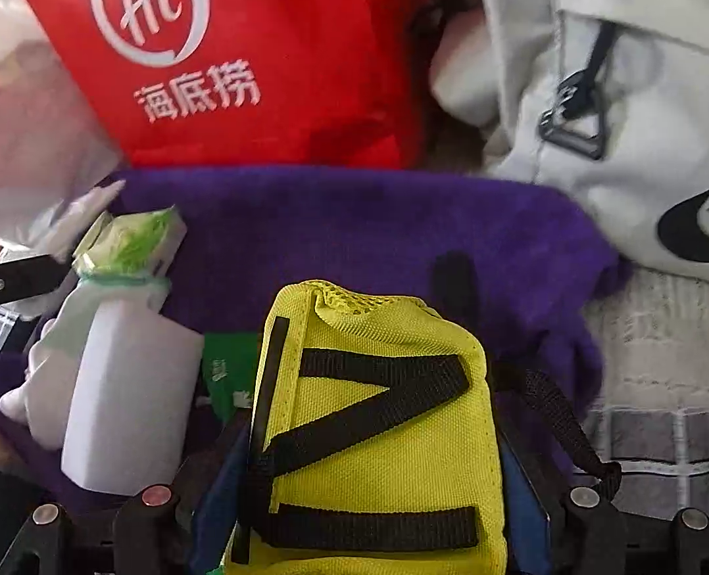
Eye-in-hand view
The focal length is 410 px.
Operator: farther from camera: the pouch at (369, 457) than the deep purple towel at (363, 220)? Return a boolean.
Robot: False
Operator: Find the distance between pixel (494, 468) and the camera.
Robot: 8.9 cm
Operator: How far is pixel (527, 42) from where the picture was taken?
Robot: 14.3 cm
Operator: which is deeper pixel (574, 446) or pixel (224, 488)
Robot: Pixel (574, 446)
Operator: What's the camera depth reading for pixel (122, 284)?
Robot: 21.8 cm
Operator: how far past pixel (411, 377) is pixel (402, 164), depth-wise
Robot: 10.6 cm
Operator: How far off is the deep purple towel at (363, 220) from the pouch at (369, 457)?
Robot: 14.3 cm
